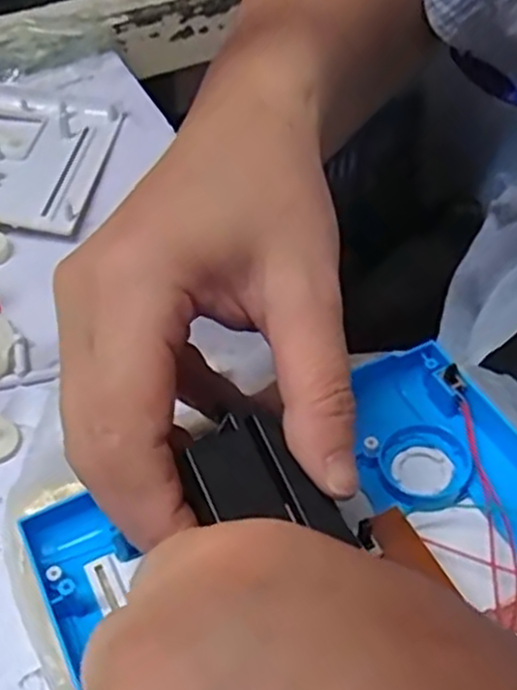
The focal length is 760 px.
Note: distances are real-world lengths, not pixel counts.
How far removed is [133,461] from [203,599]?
0.246 ft

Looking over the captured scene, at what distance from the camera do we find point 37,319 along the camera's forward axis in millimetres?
368

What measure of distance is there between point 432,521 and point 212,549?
0.476 feet

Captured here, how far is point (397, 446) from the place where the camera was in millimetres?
271

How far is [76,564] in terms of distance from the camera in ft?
0.792

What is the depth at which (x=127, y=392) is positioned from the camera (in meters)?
0.188

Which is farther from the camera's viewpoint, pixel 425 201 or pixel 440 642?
pixel 425 201

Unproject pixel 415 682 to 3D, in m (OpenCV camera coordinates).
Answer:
(0.021, 0.045, 0.099)

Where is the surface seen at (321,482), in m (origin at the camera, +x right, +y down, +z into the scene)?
(0.017, 0.037, 0.204)

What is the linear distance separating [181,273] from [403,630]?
114mm

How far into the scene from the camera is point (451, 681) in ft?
0.323

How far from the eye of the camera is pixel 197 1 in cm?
56.0

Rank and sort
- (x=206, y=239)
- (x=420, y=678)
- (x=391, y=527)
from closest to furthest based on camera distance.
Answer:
(x=420, y=678) < (x=206, y=239) < (x=391, y=527)

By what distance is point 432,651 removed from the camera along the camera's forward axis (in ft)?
0.336

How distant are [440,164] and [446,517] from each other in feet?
2.549

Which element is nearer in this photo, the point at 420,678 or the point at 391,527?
the point at 420,678

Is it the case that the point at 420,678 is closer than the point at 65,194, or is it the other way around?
the point at 420,678

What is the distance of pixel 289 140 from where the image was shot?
22.5 centimetres

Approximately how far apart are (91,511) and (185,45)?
41.8 cm

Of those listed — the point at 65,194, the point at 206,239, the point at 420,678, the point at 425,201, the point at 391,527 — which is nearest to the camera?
the point at 420,678

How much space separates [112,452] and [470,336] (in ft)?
0.853

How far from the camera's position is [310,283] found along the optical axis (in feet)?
0.690

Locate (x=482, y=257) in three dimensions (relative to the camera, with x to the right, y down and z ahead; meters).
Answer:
(0.129, -0.049, 0.454)
